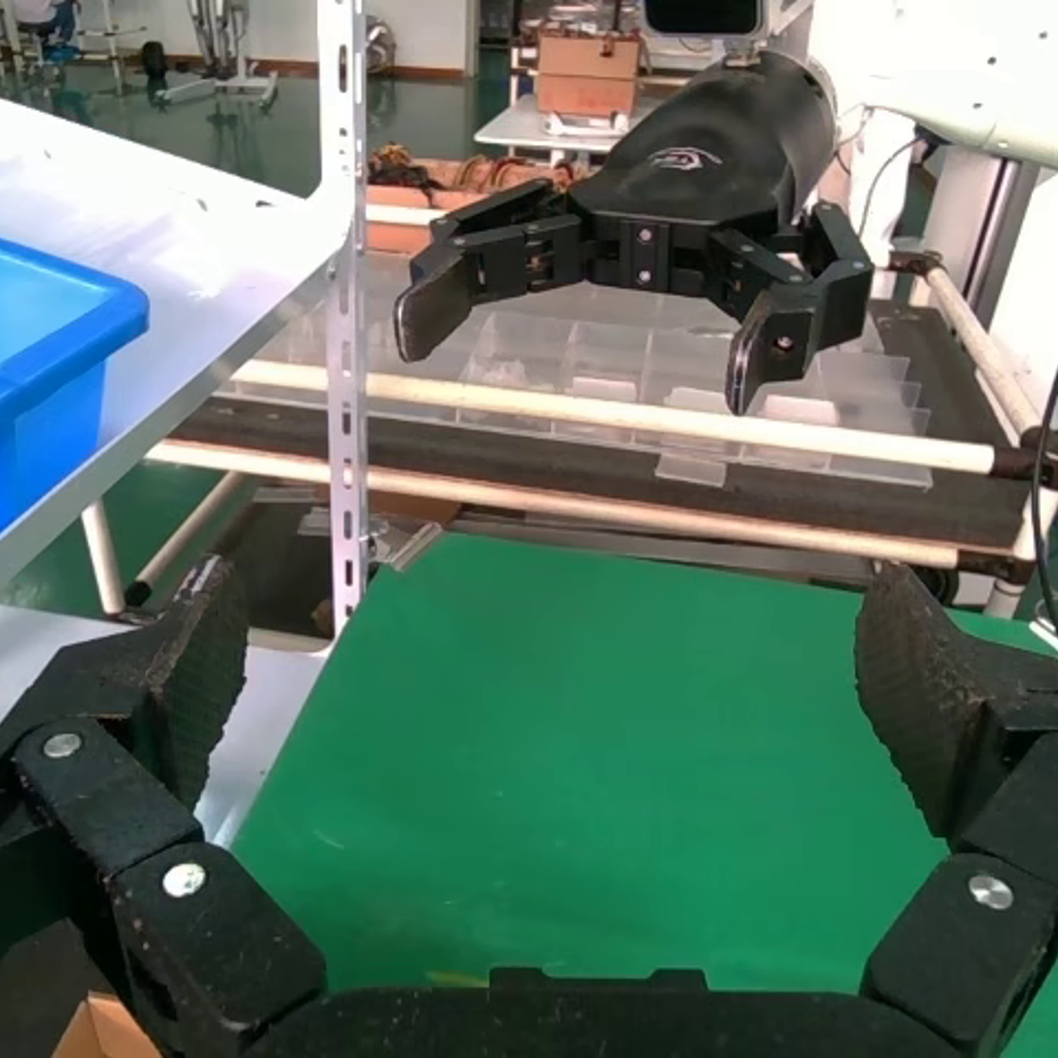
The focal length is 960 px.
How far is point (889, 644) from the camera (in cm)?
14.9
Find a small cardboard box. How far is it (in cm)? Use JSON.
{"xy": [583, 65], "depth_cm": 326.9}
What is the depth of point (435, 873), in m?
0.556
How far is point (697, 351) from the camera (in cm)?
115.7
